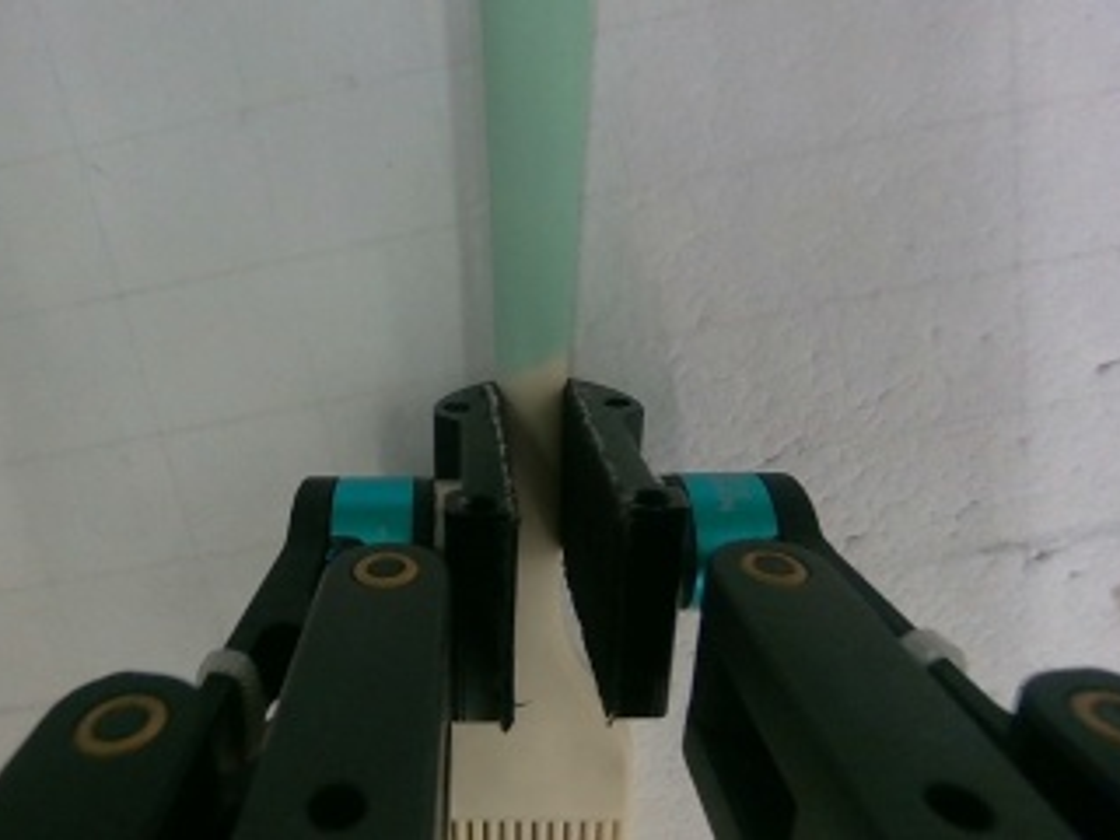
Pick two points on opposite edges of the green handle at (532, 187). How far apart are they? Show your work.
Actual size ≈ 1.2 cm
Endpoints: (491, 187), (582, 187)
Size in pixels = 582 − 491 = 91 px
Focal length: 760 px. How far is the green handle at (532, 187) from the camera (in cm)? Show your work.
Depth = focal length × actual size ÷ size in pixels = 760 × 1.2 ÷ 91 = 10.0 cm
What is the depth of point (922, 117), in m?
0.095
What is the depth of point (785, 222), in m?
0.099
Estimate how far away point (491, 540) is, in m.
0.068
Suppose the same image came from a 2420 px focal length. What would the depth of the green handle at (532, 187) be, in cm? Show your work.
Depth = focal length × actual size ÷ size in pixels = 2420 × 1.2 ÷ 91 = 31.9 cm
